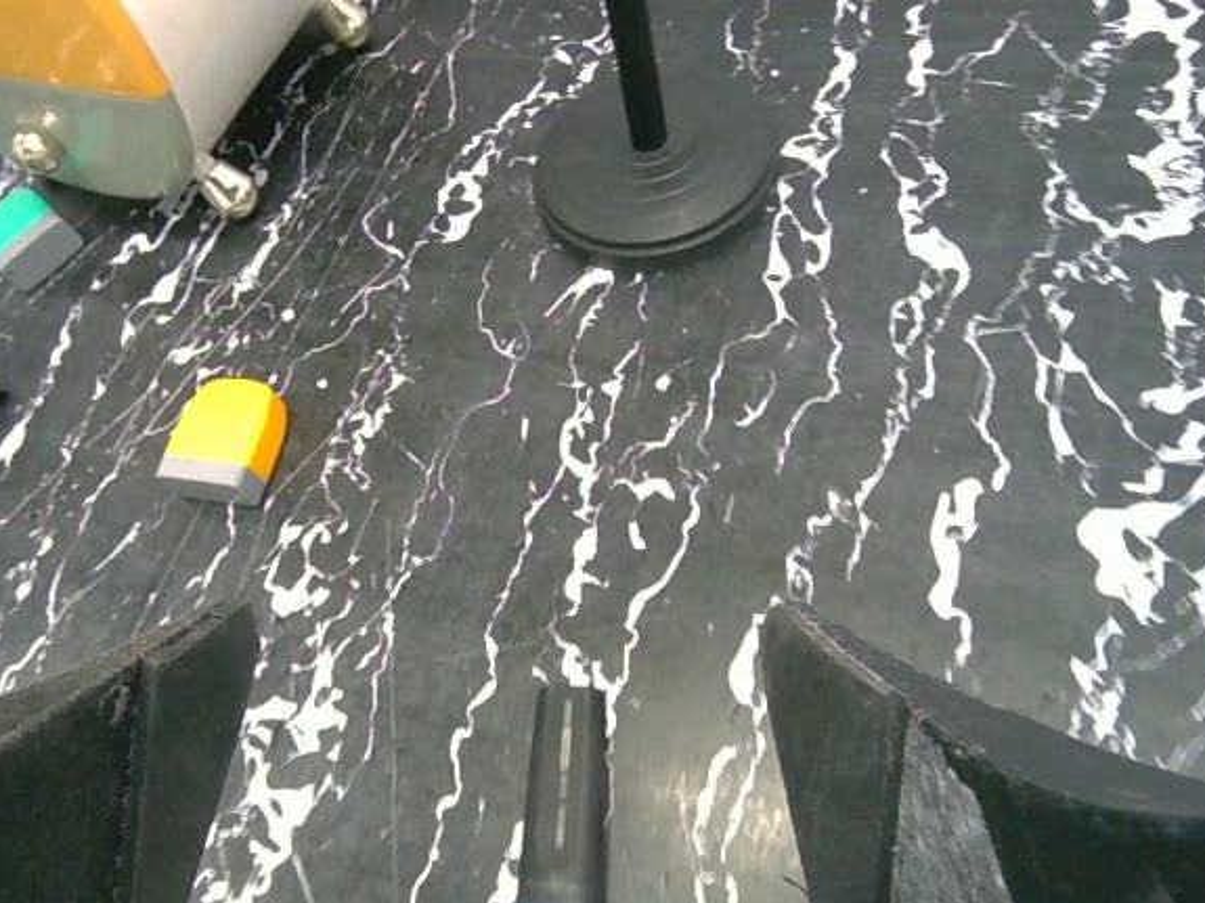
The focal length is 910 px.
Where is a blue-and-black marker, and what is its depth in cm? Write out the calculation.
Pixel: (560, 837)
Edges: (522, 842), (606, 847)
Size in the image = sqrt((606 - 522)^2 + (847 - 842)^2) = 84 px
Actual size ≈ 2.7 cm
Depth = focal length * actual size / size in the image = 910 * 2.7 / 84 = 29.2 cm
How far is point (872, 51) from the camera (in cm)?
41.8
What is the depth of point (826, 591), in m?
0.318
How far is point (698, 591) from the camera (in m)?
0.330
